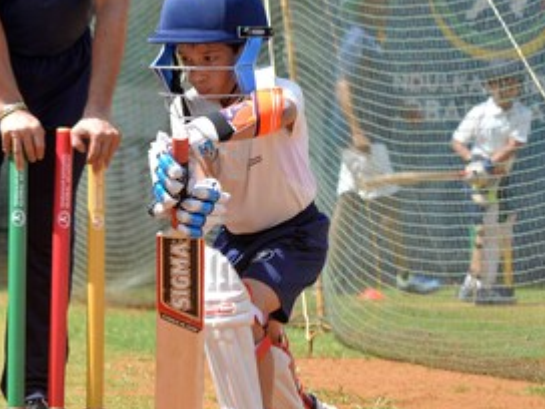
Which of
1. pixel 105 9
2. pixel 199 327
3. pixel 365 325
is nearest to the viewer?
pixel 199 327

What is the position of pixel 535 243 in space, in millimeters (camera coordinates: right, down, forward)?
(1322, 196, 21312)

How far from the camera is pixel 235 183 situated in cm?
1215

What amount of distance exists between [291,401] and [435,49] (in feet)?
33.1

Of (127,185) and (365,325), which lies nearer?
(365,325)

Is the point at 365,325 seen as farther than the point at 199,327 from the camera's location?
Yes

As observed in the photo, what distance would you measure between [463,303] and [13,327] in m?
8.23

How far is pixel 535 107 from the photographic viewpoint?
22.8m

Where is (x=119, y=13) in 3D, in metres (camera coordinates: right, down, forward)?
(-0.52, -0.66, 14.53)

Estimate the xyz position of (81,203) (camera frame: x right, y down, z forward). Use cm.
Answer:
(-114, -1, 2519)

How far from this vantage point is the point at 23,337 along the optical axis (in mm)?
14054

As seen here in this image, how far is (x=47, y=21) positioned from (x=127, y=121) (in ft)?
42.8

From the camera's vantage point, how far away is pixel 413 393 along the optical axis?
1769cm

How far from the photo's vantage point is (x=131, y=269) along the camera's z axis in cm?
2710

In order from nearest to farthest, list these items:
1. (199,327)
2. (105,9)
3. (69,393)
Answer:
(199,327), (105,9), (69,393)

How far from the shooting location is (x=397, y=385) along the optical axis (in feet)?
60.1

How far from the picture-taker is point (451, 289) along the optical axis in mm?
22003

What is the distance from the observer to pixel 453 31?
21835mm

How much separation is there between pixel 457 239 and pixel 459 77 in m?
1.11

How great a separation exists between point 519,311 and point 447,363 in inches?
75.0

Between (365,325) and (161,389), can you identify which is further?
(365,325)

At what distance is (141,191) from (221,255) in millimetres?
15989

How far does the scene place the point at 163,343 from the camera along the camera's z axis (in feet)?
37.8
